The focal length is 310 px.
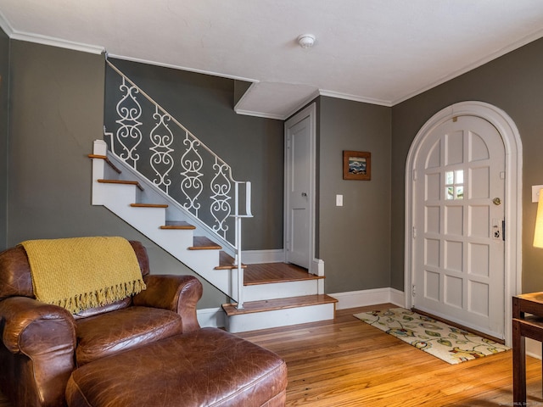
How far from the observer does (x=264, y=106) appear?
157 inches

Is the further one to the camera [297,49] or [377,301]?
[377,301]

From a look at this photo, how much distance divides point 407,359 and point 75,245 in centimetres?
251

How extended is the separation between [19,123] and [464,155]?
12.6ft

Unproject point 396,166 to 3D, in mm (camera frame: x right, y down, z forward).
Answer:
(1505, -444, 3684)

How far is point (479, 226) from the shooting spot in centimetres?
274

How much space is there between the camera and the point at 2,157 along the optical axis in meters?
2.33

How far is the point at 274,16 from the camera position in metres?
2.12

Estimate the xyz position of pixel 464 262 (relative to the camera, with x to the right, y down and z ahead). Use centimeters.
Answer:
(181, 55, 287)

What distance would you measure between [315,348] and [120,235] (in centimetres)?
189

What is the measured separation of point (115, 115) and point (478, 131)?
3965 mm

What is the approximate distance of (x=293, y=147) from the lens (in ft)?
13.5

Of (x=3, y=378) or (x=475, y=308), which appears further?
(x=475, y=308)

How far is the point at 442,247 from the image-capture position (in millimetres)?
3092

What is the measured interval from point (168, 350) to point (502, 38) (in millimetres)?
3160

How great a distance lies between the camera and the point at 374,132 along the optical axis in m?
3.70

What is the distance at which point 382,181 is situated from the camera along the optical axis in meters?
3.74

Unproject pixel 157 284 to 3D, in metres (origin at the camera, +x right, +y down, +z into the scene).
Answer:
(-0.80, 0.57, 2.14)

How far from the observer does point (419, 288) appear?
3.35 meters

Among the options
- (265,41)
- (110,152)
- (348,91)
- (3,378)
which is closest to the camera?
(3,378)

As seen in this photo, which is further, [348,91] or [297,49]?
[348,91]

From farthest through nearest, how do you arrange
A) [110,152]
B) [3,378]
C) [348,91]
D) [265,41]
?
[348,91] > [110,152] > [265,41] > [3,378]

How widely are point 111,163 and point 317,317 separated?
2.49 metres
